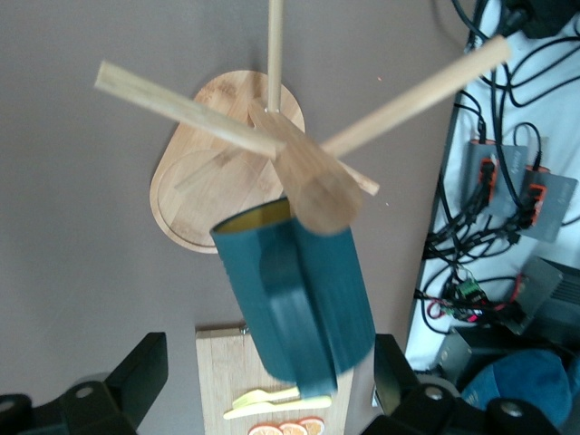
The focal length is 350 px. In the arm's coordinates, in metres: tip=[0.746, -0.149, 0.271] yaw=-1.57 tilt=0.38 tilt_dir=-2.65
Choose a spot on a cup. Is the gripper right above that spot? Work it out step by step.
Cup: at (296, 281)
Spot straight below the gripper: (265, 325)
Gap right in the image: about 0.013 m
Gap up in the image: about 0.039 m
Image right, in the arm's axes = (cos(yaw), sin(yaw)) = (cos(-1.57), sin(-1.57)) = (0.001, -1.000)
Image up, in the arm's axes = (-sin(yaw), cos(yaw)) = (1.000, 0.001)
Move = gap right * image right + gap up * image up = 0.013 * (0.001, -1.000) + 0.039 * (1.000, 0.001) = (0.039, -0.013) m
New position = tip + move = (0.746, -0.149) + (0.039, -0.013) = (0.785, -0.162) m
Distance to move = sqrt(0.039^2 + (-0.013)^2) = 0.041 m
Lined up (within 0.02 m)? 0.041 >= 0.02, so no
